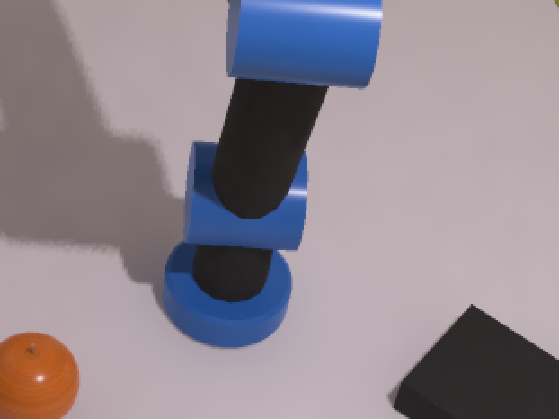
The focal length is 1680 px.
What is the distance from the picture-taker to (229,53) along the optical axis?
1.07 m

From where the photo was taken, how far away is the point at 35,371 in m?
1.25

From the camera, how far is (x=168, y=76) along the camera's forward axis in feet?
5.21

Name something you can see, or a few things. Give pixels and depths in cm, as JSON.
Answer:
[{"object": "box", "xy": [496, 400], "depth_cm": 133.7}]

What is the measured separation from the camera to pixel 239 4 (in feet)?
3.36

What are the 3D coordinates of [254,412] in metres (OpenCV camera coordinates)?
(-0.020, 0.161, 1.339)

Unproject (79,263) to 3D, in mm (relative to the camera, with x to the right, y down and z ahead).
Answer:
(-168, 45, 1417)

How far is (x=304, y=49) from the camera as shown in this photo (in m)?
1.03

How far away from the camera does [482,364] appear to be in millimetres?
1359

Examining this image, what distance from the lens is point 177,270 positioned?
4.531 ft

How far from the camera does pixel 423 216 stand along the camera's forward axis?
4.960 ft
